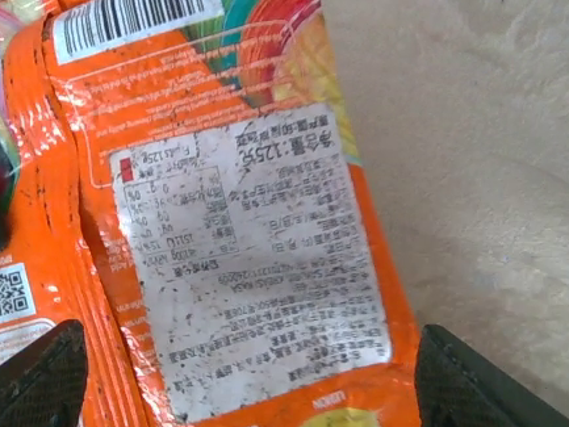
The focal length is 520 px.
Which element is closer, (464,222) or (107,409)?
(107,409)

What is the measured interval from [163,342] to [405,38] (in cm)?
11.3

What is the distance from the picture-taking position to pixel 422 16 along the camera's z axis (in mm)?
155

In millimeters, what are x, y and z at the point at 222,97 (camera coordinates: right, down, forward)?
(-12, -23, 101)

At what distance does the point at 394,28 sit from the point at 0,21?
11.1 centimetres

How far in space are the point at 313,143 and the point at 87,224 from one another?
49 millimetres

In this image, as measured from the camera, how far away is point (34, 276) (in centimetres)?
10.8

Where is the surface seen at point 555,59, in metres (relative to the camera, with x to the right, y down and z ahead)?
(0.072, -0.041, 0.139)

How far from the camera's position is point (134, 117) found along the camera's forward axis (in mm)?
102

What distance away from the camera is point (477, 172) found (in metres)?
0.146

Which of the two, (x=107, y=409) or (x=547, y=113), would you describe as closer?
(x=107, y=409)

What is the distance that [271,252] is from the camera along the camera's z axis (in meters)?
0.105

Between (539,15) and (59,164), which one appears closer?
(59,164)

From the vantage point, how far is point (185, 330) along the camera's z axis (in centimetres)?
10.8

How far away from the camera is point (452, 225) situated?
0.487 feet

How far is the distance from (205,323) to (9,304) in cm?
4.3

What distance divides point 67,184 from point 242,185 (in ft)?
0.121

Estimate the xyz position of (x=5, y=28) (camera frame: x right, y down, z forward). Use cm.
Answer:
(-6.2, -4.1, 10.8)

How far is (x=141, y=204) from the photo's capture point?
0.103 metres

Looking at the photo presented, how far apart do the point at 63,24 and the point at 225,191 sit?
5.0 cm

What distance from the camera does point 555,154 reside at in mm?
138
